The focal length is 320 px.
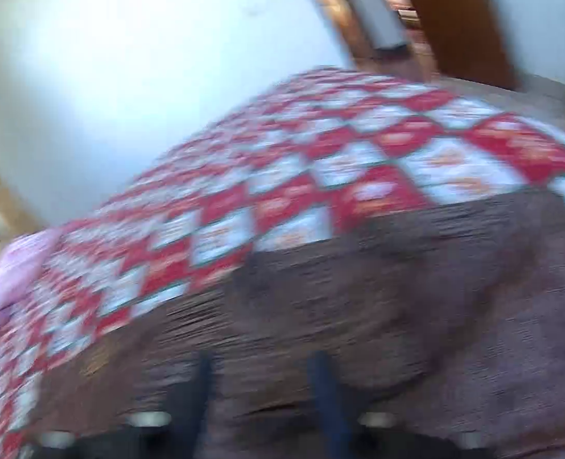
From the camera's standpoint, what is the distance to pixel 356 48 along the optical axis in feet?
11.635

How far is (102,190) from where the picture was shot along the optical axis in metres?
2.163

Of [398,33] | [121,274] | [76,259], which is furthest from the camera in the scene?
[398,33]

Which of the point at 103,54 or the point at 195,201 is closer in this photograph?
the point at 195,201

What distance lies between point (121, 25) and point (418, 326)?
7.918ft

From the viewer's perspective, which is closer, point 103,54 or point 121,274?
point 121,274

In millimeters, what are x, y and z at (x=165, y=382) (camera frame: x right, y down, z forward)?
(-104, 135, 246)

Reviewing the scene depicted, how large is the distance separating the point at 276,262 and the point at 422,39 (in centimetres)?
279.9

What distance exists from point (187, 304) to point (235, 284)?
2.45 inches

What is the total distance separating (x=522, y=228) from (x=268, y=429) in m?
0.219

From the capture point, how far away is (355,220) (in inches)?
11.90

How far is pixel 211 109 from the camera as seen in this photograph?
6.810ft

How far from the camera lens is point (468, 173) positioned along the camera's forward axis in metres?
0.268

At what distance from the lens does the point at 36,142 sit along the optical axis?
6.055 feet

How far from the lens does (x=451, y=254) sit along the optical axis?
19.8 cm

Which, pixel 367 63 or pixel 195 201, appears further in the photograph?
pixel 367 63

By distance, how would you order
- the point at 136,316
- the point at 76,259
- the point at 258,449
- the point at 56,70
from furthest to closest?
the point at 56,70, the point at 76,259, the point at 136,316, the point at 258,449

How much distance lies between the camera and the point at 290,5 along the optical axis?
1816mm

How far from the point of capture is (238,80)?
201.8 cm

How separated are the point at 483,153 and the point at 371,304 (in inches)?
8.31

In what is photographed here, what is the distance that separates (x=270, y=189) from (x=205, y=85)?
1876 millimetres

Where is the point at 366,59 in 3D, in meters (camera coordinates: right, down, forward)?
(1.076, -2.196, 3.542)

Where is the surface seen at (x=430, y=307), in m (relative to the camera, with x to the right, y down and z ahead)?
(0.094, 0.046, 0.181)
